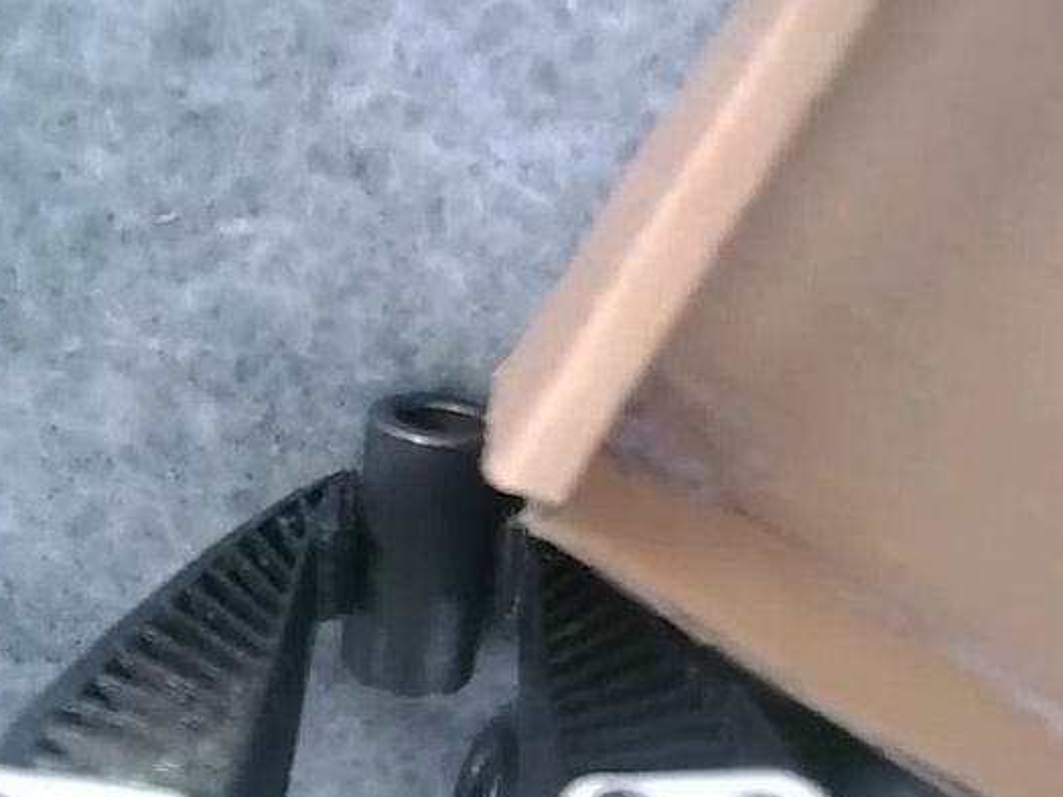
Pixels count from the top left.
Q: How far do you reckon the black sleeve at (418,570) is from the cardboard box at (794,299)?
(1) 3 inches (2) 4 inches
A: (1) 3 inches
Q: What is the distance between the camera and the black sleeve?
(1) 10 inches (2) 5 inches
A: (2) 5 inches
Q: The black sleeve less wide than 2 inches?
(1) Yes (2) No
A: (1) Yes
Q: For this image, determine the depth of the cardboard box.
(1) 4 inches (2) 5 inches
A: (2) 5 inches
